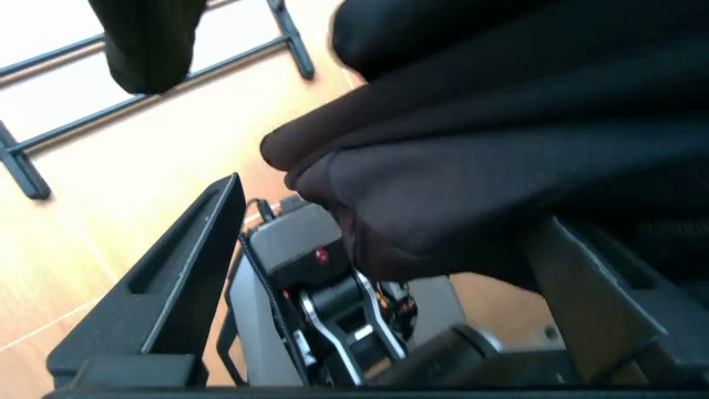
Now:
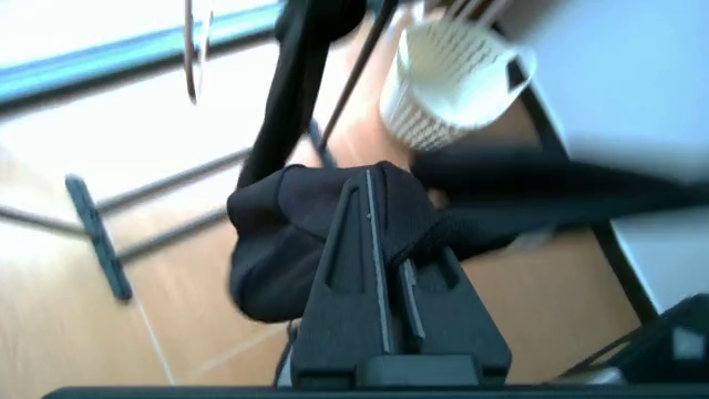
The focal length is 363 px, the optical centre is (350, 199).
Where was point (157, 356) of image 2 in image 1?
[95, 259]
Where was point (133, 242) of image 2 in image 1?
[39, 127]
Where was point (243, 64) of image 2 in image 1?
out of view
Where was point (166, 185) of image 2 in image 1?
[72, 52]
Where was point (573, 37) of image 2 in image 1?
out of view
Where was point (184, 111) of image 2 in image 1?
out of view
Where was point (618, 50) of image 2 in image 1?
out of view
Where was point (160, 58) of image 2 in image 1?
out of view
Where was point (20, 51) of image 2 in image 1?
out of view
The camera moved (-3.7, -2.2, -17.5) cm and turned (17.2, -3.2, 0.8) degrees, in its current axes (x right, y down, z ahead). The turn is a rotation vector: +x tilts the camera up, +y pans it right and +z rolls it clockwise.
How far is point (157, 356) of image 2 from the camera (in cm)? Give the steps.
Same point in image 1: (95, 259)
Lens distortion: small
With the camera's turn undone = (95, 259) rotated by (-17.2, 3.2, -0.8) degrees = (102, 380)
Disparity in x = 102 − 157 = -55 px
Pixels from centre = 102 − 350 = -248 px
Depth = (focal length × move right − pixels from centre × move ahead) / disparity = (363 × (-3.7) − (-248) × (-17.5)) / (-55) = (-1343.1 − 4340) / (-55) = -5683.1 / (-55) = 103.3 cm
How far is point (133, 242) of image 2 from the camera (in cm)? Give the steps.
Same point in image 1: (39, 127)
Lens distortion: small
With the camera's turn undone = (39, 127) rotated by (-17.2, 3.2, -0.8) degrees = (76, 242)
Disparity in x = 76 − 133 = -57 px
Pixels from centre = 76 − 350 = -274 px
Depth = (focal length × move right − pixels from centre × move ahead) / disparity = (363 × (-3.7) − (-274) × (-17.5)) / (-57) = (-1343.1 − 4795) / (-57) = -6138.1 / (-57) = 107.7 cm
